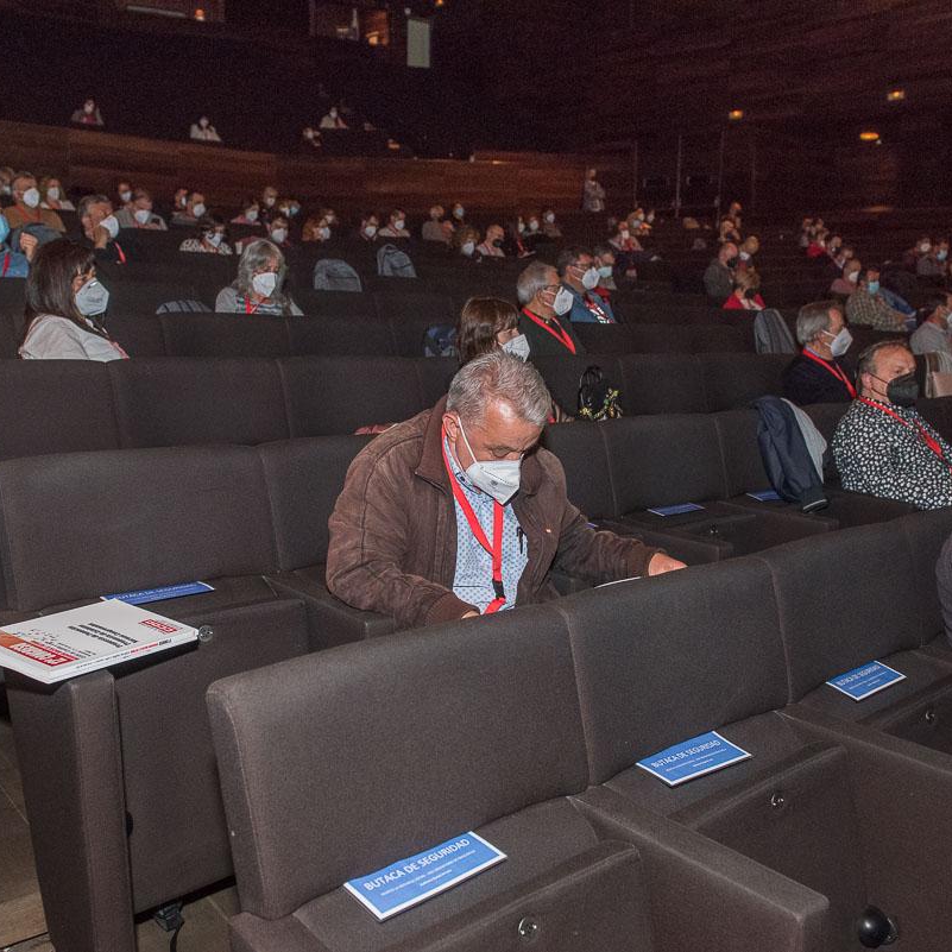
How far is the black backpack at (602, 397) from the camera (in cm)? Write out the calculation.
Edges: (596, 365), (596, 422)
Actual size ≈ 23.1 cm
Size in pixels = 422 − 365 = 57 px
Focal length ≈ 970 px
Depth = focal length × actual size / size in pixels = 970 × 23.1 / 57 = 393.1 cm
